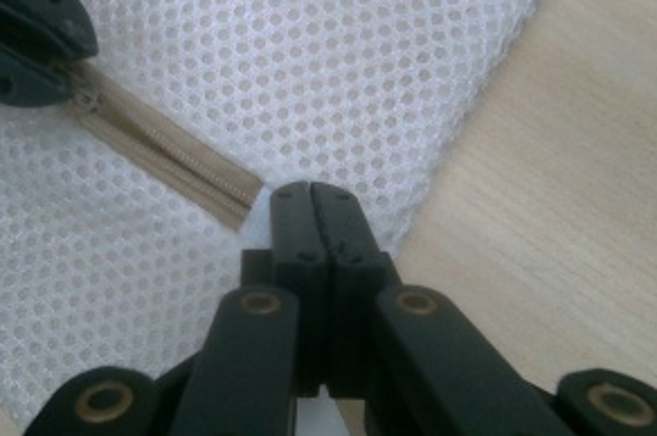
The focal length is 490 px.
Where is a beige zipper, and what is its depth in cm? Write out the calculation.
Position in the image: (127, 124)
Edges: (144, 167), (174, 122)
Span in the image = √((174 − 144)² + (167 − 122)²) = 54 px
Physical span ≈ 1.3 cm
Depth = focal length × physical span / span in the image = 490 × 1.3 / 54 = 11.8 cm
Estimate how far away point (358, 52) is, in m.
0.12
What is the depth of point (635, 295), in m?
0.11
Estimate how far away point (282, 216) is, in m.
0.08
